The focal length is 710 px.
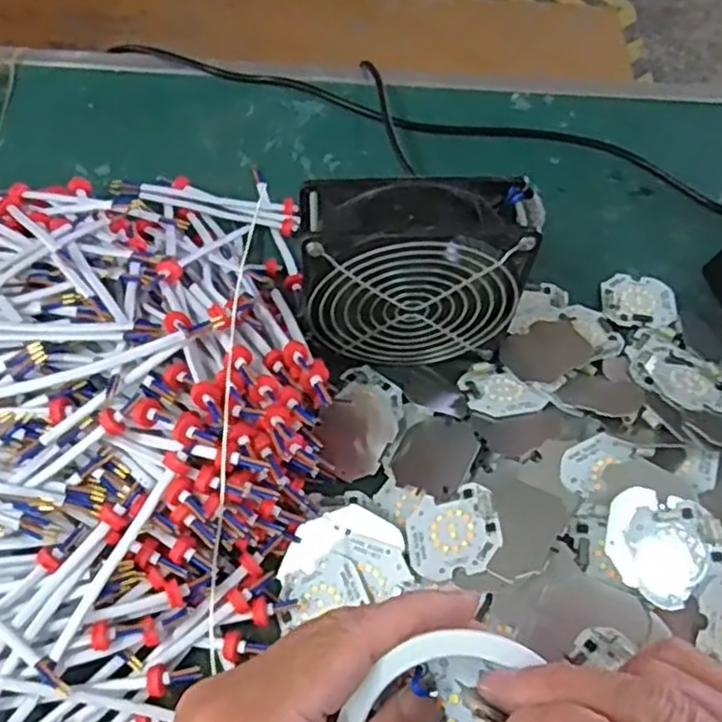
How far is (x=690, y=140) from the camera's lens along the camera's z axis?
560 mm

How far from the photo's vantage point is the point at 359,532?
36.8 cm

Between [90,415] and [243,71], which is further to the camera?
[243,71]

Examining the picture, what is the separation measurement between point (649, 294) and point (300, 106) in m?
0.30

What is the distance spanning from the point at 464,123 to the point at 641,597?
37.6 centimetres

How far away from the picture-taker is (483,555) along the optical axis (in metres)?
0.34

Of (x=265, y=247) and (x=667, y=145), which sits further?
(x=667, y=145)

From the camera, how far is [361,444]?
0.40 meters

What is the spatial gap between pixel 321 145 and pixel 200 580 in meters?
0.34

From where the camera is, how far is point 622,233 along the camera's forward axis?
50.5 centimetres

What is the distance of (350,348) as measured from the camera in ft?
1.37

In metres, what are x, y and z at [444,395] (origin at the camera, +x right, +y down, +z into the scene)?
(0.049, 0.020, 0.418)

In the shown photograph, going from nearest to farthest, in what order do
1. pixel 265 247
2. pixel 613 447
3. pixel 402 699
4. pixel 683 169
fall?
1. pixel 402 699
2. pixel 613 447
3. pixel 265 247
4. pixel 683 169

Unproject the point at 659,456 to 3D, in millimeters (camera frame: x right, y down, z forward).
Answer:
(160, 51, 382)

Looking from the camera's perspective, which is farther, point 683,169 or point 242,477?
point 683,169

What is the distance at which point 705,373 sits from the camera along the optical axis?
1.384ft

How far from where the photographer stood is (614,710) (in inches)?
6.65

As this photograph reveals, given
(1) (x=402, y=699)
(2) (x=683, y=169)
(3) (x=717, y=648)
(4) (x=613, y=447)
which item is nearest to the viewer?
(1) (x=402, y=699)

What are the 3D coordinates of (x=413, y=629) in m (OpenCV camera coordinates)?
(0.015, 0.078, 0.208)

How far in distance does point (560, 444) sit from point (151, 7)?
1.85 m

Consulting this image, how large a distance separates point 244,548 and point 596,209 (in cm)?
34.5

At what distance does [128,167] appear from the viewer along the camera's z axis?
1.726ft

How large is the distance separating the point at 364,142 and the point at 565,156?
0.15m
